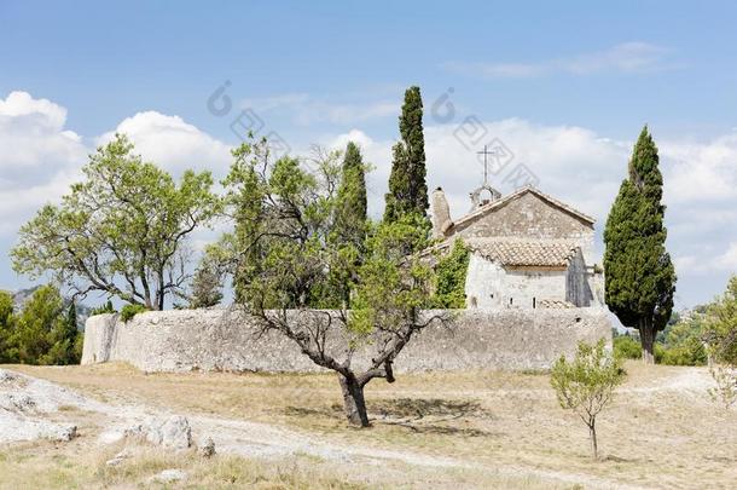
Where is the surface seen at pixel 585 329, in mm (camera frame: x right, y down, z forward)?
(10339, 4032, 41094)

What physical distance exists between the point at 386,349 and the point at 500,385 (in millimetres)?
6959

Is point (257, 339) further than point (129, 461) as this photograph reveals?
Yes

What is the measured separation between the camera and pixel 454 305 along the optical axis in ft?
117

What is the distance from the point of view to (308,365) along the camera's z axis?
3959 cm

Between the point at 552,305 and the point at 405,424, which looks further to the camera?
the point at 552,305

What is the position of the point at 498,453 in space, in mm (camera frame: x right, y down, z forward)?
(4292, 6867, 28484)

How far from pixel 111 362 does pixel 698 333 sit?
28473 mm

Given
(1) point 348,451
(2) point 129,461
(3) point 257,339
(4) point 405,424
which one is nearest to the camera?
(2) point 129,461

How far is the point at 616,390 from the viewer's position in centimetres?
3866

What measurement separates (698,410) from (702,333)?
10.3 m

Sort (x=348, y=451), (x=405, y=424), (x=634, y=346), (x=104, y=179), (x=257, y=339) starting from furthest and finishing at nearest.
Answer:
1. (x=634, y=346)
2. (x=104, y=179)
3. (x=257, y=339)
4. (x=405, y=424)
5. (x=348, y=451)

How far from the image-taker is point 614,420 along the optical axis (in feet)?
114

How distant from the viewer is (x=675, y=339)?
88.8ft

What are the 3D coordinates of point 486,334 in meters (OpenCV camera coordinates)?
(5.59, 4.24, 40.88)

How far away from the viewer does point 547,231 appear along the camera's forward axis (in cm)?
5131

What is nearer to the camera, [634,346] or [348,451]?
[348,451]

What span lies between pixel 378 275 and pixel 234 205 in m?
13.0

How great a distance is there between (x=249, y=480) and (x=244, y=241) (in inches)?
1028

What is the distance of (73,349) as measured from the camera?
220 ft

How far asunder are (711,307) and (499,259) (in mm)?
17404

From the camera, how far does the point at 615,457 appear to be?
95.2ft

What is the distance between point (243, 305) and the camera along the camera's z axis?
33.8 m
